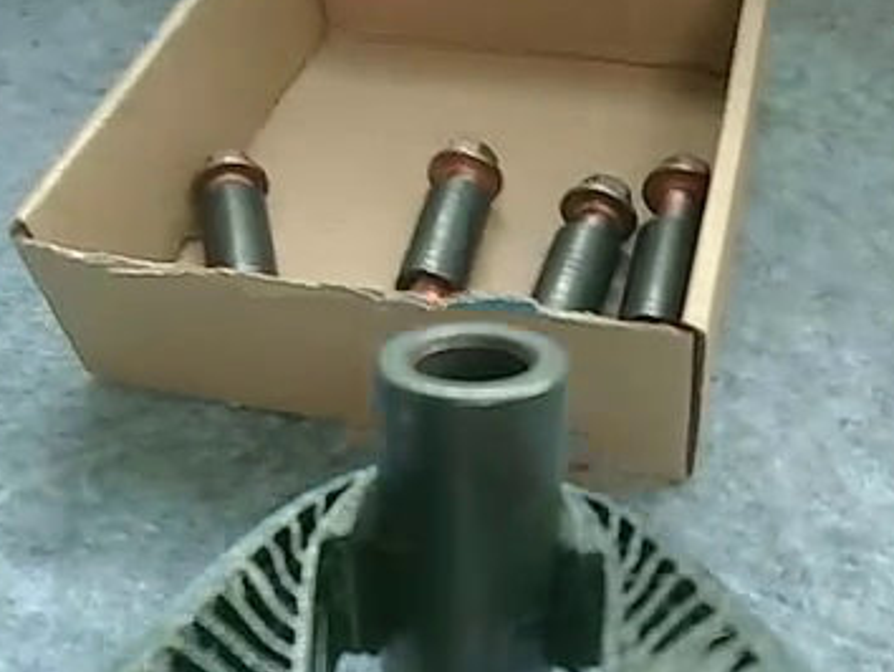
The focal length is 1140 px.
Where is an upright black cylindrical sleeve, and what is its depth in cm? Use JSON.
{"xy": [470, 471], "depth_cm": 10.2}
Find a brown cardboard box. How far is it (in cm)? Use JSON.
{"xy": [329, 344], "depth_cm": 24.6}
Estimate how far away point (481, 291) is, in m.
0.30
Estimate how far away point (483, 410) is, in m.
0.10
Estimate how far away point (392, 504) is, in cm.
10.8
